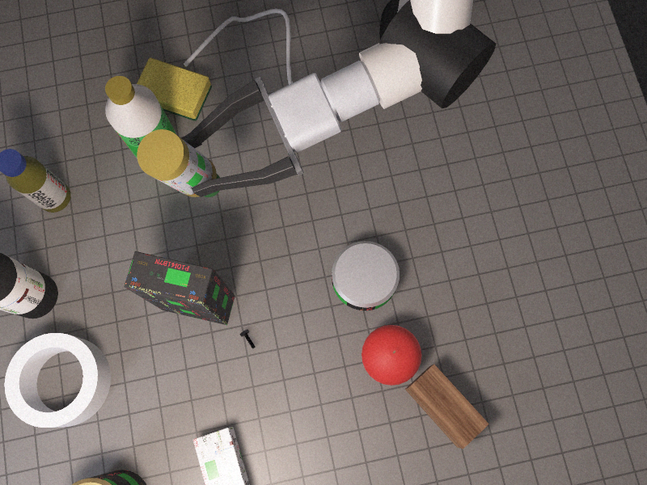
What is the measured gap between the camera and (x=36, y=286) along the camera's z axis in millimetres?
791

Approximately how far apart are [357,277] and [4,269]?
1.322 ft

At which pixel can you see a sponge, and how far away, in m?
[176, 88], 0.894 m

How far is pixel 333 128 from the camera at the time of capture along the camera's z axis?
0.649 metres

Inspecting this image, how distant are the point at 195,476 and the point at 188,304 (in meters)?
0.234

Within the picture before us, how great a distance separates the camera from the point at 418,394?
0.775 meters

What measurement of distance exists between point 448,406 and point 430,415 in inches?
1.07

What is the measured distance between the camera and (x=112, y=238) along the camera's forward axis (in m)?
0.871

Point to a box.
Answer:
[180,288]

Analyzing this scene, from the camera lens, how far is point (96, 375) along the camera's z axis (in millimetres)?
779

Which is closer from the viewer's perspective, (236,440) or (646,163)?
(236,440)

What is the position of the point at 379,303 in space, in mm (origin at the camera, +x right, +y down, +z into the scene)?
(69, 75, 812)

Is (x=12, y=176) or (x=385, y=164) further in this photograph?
(x=385, y=164)

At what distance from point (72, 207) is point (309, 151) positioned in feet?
1.075

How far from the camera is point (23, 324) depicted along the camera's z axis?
84.4 cm

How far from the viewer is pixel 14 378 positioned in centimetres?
77.9

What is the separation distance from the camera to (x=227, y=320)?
83.4cm

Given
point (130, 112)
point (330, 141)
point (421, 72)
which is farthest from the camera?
point (330, 141)

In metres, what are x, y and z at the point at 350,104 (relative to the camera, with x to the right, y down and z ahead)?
(0.026, -0.135, 0.642)
